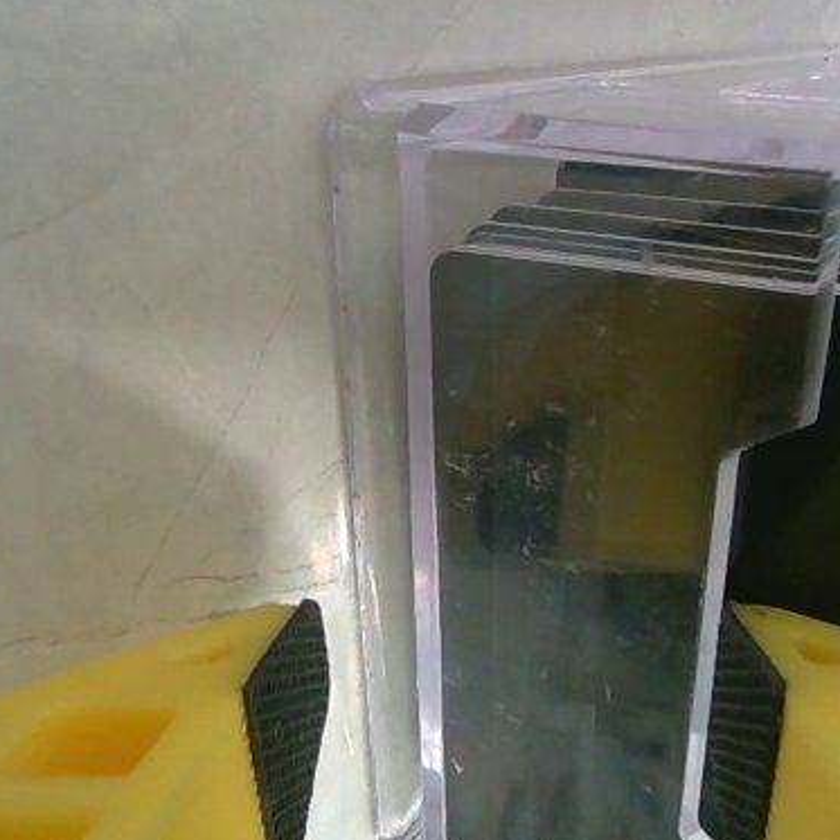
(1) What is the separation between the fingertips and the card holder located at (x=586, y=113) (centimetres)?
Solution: 6.1 centimeters
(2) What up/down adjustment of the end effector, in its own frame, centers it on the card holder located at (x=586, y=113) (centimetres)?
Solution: up 4.8 centimeters
